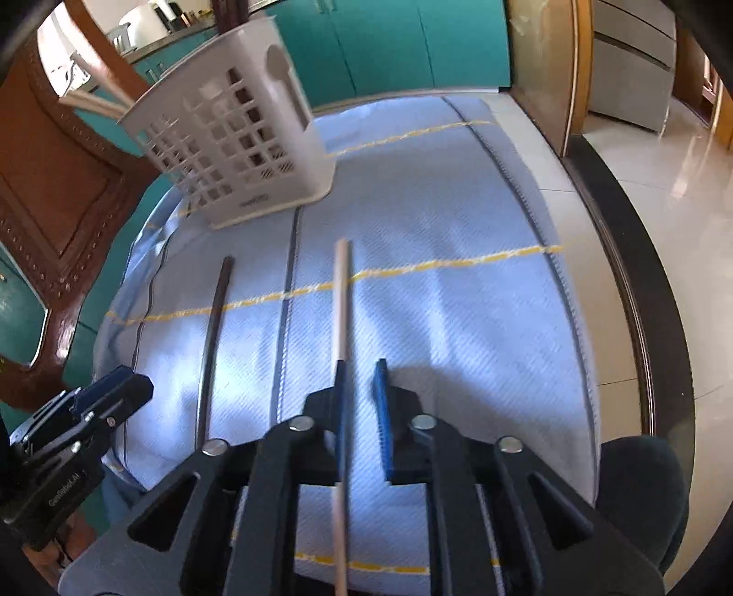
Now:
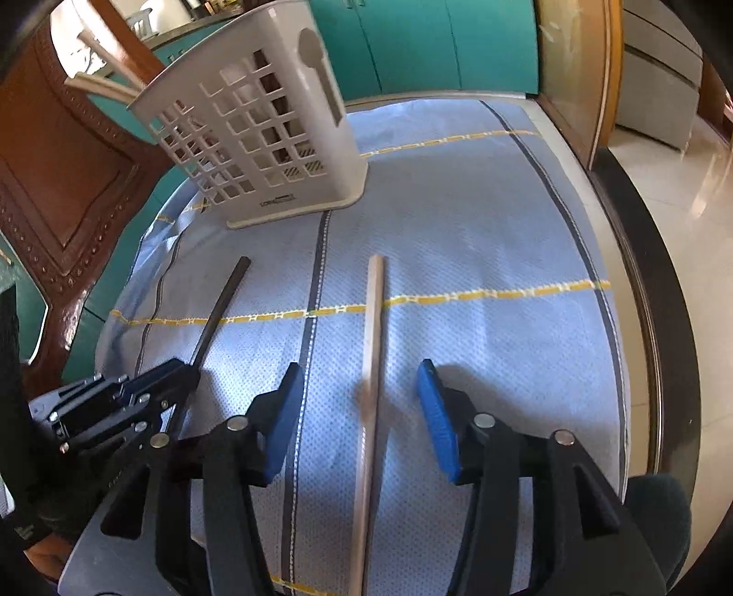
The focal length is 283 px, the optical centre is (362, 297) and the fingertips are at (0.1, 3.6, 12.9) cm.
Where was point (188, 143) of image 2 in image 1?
[173, 152]
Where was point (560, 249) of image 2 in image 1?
[509, 221]
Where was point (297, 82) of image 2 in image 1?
[266, 94]
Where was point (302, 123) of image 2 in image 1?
[273, 129]
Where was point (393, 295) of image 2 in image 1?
[357, 271]
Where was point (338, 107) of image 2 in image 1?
[305, 114]
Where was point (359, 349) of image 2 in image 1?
[330, 320]
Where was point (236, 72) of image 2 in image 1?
[214, 88]
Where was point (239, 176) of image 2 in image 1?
[220, 180]
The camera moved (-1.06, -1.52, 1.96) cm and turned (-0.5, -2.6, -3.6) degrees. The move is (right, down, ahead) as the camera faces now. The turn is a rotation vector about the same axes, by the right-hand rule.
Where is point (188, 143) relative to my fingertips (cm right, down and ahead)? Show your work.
Match in image 1: (173, 152)
Lens distortion: too large to triangulate
Estimated depth ≈ 15.4 cm
Right of the camera ≈ -12.7 cm
Down from the camera ≈ -11.3 cm
Offset = (right, down, depth) - fingertips = (-12.7, -11.3, 15.4) - (0.1, 3.6, 12.9) = (-12.8, -14.9, 2.5) cm
Is that point where the fingertips would close? no
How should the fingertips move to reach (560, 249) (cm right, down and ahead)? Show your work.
Match in image 1: (509, 221)
Lens distortion: too large to triangulate
Estimated depth ≈ 12.9 cm
Right of the camera ≈ 11.2 cm
Down from the camera ≈ -2.7 cm
Offset = (right, down, depth) - fingertips = (11.2, -2.7, 12.9) - (0.1, 3.6, 12.9) = (11.1, -6.3, 0.0) cm
Is that point where the fingertips would close? no
